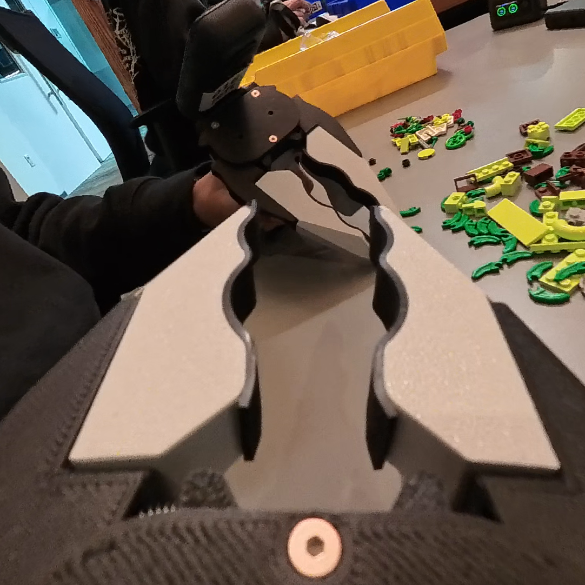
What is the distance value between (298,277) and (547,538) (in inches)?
10.82

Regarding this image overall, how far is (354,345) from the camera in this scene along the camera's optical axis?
0.813 ft

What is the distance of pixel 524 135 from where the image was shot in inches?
13.78

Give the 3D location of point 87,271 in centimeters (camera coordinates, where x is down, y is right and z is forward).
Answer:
(-2.2, -17.7, 39.1)

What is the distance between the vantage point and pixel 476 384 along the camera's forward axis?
0.074 m

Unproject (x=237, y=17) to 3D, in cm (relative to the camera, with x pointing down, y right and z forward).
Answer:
(-15.0, -3.0, 22.3)

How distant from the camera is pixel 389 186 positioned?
38.0cm

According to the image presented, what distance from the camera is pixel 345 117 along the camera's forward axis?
0.590 metres

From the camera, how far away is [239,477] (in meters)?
0.215

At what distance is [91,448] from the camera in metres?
0.069

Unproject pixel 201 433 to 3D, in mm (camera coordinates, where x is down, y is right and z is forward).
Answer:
(21, -14, 70)

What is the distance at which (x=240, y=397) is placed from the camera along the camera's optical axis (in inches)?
2.93

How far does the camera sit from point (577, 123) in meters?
0.321

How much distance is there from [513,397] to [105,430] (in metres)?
0.065
